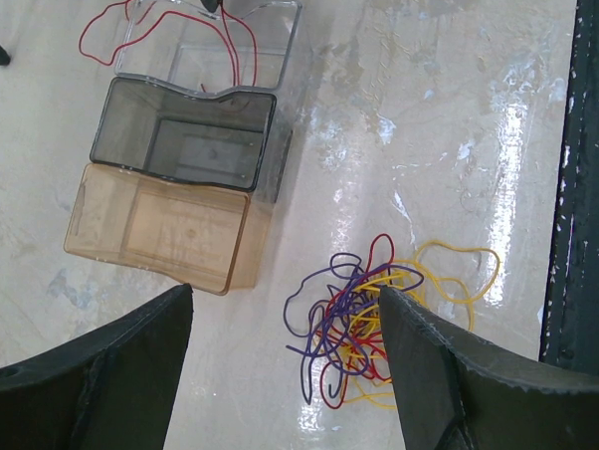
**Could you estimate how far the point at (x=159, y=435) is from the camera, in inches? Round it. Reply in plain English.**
The point at (x=159, y=435) is at a depth of 4in.

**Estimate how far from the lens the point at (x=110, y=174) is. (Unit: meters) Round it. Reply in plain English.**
From the lens, the point at (x=110, y=174) is about 0.35m away.

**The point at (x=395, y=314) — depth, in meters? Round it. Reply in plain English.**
From the viewpoint of this photo, the point at (x=395, y=314) is 0.12m away.

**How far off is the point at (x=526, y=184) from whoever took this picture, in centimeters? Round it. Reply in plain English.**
From the viewpoint of this photo, the point at (x=526, y=184) is 31cm away.

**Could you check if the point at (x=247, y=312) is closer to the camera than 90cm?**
yes

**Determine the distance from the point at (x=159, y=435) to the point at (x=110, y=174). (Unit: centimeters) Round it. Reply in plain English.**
The segment joining the point at (x=159, y=435) and the point at (x=110, y=174) has a length of 28cm.

